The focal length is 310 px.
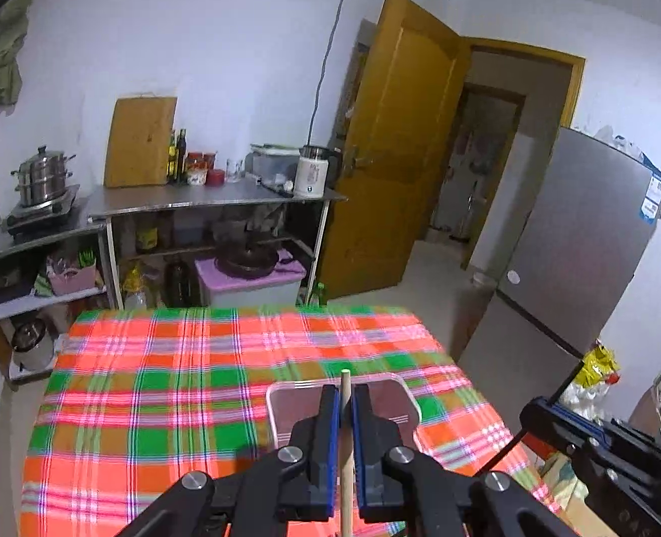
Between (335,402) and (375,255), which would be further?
(375,255)

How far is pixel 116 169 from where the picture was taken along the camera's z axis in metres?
1.182

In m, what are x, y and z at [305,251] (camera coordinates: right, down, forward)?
(-0.136, -0.097, 1.711)

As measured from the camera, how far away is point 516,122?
7.852 feet

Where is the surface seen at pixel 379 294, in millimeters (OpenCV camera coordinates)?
(358, 190, 2230)

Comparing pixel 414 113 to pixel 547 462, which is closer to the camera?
pixel 547 462

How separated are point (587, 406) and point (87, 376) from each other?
1709 millimetres

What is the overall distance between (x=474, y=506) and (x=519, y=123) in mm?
3284

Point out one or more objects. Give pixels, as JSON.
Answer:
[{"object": "pale wooden chopstick", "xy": [346, 489]}]

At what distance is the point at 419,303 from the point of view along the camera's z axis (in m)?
2.257

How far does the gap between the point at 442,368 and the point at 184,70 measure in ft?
5.380

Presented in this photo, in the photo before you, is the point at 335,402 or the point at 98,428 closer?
the point at 335,402

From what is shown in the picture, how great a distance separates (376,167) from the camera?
1.707 m

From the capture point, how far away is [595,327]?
828 mm

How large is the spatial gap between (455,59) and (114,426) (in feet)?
7.606

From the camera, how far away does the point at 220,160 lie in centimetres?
152.3

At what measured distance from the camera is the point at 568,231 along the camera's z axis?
90.5 cm

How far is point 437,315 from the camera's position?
2149mm
